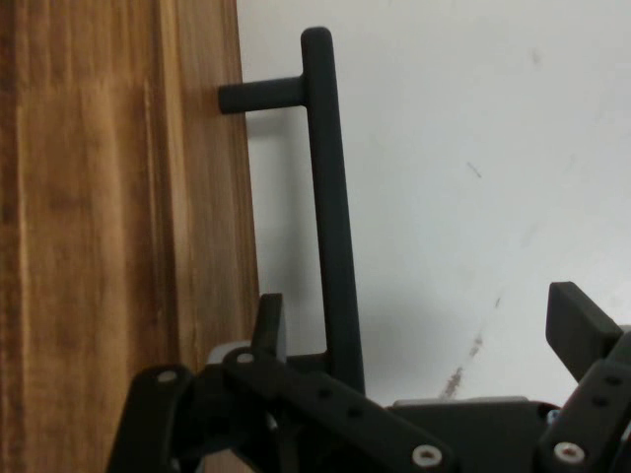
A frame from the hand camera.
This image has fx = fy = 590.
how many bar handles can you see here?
just one
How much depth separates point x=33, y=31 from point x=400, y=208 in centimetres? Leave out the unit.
10.6
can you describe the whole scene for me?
a brown wooden panel with visible grain runs down the left side, with a straight black bar handle sticking out from it. behind the handle is a plain white surface with a few scuffs and brownish marks. dark gripper parts with visible screws reach in along the bottom and right.
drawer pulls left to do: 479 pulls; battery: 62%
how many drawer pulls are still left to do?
there are 479 pulls left to do.
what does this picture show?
it shows a black bar handle on a piece of brown wood, seen over a white surface with a dark gripper close by.
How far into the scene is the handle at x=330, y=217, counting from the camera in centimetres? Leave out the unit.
26.6
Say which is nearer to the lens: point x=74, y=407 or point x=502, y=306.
point x=74, y=407
